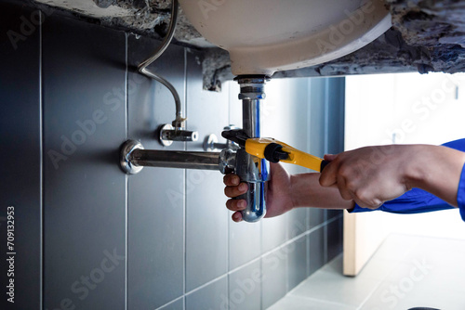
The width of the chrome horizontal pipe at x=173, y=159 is 2.6 cm.
